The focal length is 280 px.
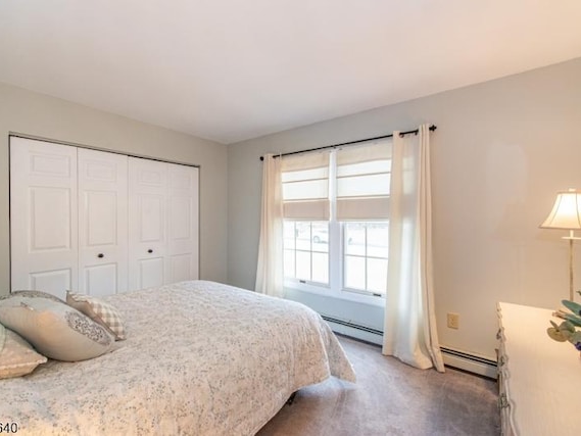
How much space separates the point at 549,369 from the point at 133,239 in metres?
3.38

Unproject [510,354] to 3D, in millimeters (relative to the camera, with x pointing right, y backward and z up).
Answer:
(932, -1198, -581)

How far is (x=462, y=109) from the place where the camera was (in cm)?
231

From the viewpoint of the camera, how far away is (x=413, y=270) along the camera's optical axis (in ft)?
8.09

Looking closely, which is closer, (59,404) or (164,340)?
(59,404)

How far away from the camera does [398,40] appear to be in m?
1.70

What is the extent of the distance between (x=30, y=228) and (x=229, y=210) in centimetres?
214

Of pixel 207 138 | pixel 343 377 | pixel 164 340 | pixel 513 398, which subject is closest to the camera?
pixel 513 398

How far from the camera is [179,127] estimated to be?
10.8ft

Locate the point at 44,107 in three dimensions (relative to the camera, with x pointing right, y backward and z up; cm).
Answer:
(-213, -243, 96)

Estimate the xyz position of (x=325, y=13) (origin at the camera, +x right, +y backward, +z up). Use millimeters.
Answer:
(181, -1483, 1078)

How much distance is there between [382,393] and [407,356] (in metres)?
0.54

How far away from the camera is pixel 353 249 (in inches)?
116

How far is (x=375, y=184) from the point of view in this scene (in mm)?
2756

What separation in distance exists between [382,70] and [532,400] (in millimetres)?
2020

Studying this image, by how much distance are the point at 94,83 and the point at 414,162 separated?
2.73 metres

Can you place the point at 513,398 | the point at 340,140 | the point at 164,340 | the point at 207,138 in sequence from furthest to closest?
1. the point at 207,138
2. the point at 340,140
3. the point at 164,340
4. the point at 513,398

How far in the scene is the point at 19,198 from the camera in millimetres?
2327

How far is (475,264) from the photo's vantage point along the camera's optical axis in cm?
227

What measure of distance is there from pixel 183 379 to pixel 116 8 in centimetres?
182

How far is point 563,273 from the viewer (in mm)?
1943

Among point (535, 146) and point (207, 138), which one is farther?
point (207, 138)

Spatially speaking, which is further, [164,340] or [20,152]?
[20,152]
